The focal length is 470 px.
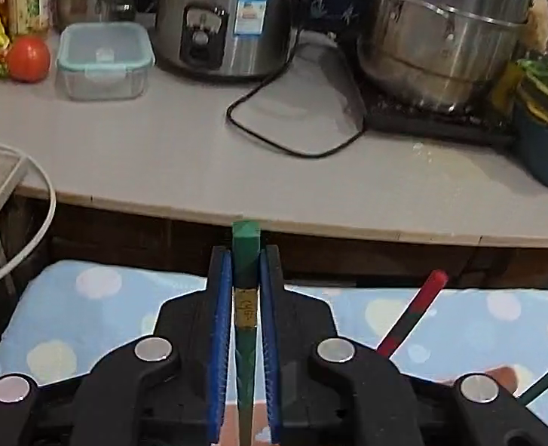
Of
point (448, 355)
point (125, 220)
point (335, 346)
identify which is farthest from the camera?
point (125, 220)

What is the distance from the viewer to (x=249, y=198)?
0.540 meters

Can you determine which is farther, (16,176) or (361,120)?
(361,120)

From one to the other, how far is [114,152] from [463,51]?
512mm

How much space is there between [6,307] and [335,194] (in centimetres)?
49.3

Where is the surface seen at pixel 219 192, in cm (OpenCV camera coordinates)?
(-6.3, -3.5, 53.9)

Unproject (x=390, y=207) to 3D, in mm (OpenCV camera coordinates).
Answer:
(146, -16, 570)

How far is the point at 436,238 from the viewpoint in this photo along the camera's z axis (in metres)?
0.549

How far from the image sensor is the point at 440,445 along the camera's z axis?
0.065 m

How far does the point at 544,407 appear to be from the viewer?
39.4cm

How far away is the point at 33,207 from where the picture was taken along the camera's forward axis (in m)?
0.643

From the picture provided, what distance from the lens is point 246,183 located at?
557 mm

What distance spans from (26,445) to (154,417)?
0.021 metres

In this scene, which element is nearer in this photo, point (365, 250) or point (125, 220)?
point (125, 220)

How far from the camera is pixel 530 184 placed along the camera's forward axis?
670 mm

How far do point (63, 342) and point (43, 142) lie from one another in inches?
11.23

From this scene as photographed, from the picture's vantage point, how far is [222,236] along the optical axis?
22.68 inches

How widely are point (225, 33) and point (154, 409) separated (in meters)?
0.676

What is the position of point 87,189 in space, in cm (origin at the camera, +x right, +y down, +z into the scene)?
(-21.4, -3.4, 50.1)

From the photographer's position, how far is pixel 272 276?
0.109 metres

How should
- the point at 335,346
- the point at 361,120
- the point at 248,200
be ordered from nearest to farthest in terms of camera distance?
the point at 335,346
the point at 248,200
the point at 361,120

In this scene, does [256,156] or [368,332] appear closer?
[368,332]

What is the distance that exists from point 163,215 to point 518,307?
435 millimetres
